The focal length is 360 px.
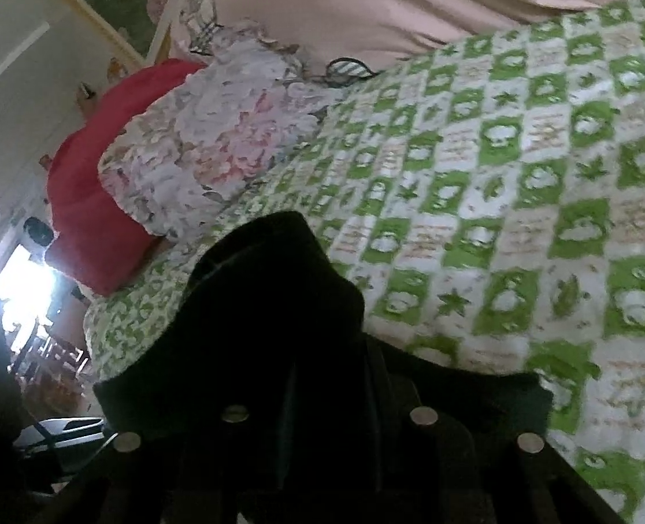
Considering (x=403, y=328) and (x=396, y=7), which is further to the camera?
(x=396, y=7)

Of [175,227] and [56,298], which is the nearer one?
[175,227]

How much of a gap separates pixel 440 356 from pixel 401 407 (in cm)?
12.3

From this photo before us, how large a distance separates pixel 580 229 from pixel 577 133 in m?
0.088

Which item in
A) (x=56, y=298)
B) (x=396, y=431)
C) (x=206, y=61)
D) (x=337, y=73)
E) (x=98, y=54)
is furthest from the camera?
(x=56, y=298)

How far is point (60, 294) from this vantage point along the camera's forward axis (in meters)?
2.368

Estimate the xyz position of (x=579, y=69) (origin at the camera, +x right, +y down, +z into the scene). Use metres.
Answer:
(0.218, -0.163, 0.209)

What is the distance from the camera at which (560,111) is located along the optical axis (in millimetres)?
215

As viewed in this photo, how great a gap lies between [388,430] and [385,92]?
41.7 cm

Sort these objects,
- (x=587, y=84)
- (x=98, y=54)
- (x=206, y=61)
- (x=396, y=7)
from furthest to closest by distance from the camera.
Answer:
(x=98, y=54) → (x=206, y=61) → (x=396, y=7) → (x=587, y=84)

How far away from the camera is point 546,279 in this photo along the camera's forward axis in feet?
0.560

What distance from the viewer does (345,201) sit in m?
0.364

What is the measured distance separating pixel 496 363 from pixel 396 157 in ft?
0.774

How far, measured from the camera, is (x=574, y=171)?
19.2 cm

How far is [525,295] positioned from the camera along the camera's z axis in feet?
0.584

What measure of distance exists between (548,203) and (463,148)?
10.3 cm

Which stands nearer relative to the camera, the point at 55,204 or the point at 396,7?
the point at 396,7

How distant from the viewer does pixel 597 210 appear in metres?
0.164

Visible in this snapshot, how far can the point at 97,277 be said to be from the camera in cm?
63.3

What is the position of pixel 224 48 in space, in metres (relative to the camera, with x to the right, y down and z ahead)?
(-0.182, -0.393, 0.554)

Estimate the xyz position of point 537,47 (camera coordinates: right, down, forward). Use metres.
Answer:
(0.207, -0.205, 0.249)

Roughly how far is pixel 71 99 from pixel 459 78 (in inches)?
125.21

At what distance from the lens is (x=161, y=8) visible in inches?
35.44
